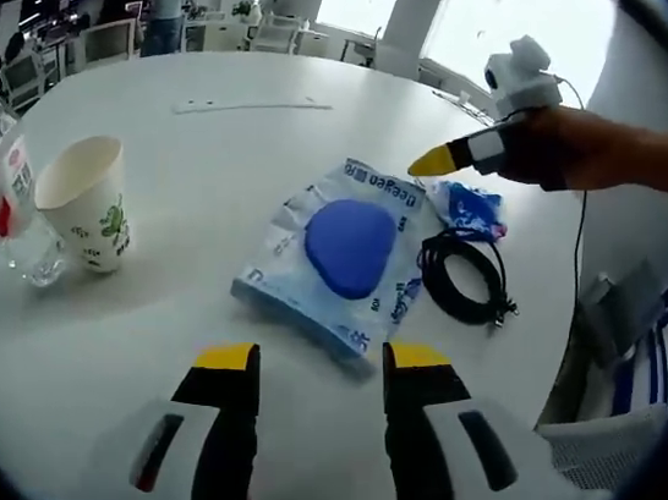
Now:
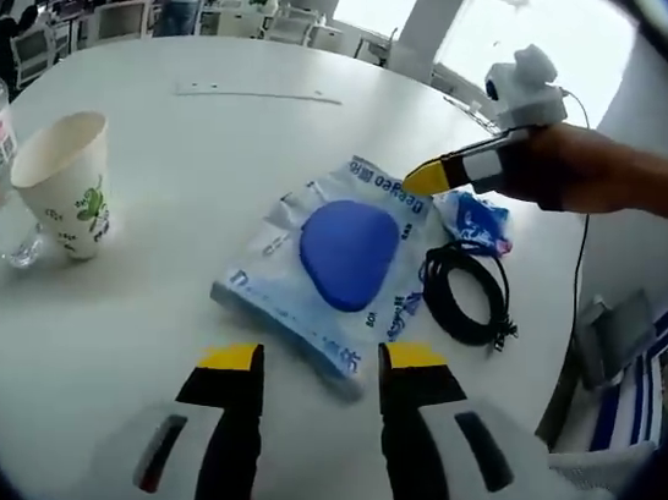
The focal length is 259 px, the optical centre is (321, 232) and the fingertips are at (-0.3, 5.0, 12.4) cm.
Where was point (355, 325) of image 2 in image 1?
[361, 310]
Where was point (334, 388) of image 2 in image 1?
[346, 367]
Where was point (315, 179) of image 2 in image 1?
[313, 183]
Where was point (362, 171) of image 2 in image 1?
[357, 172]
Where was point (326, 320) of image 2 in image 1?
[334, 308]
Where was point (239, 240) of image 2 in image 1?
[250, 242]
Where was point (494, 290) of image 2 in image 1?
[491, 272]
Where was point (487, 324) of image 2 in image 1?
[486, 303]
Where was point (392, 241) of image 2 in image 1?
[389, 234]
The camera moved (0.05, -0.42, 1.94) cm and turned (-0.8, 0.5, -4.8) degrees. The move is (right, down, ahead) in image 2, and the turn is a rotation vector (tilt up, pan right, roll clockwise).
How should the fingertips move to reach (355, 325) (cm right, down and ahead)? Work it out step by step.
Match in image 1: (361, 310)
Lens distortion: too large to triangulate
Estimated depth ≈ 15.4 cm
Right of the camera ≈ 2.1 cm
Down from the camera ≈ 5.9 cm
From the fingertips = (right, down, depth) - fingertips = (2.1, 5.9, 15.4) - (-0.3, 5.0, 12.4) = (2.4, 0.9, 3.0) cm
Between the fingers? no
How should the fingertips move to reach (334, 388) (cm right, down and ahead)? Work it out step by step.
Match in image 1: (346, 367)
Lens distortion: too large to triangulate
Estimated depth ≈ 13.0 cm
Right of the camera ≈ 0.7 cm
Down from the camera ≈ 9.0 cm
From the fingertips = (right, down, depth) - fingertips = (0.7, 9.0, 13.0) - (-0.3, 5.0, 12.4) = (1.0, 4.0, 0.6) cm
Between the fingers? no
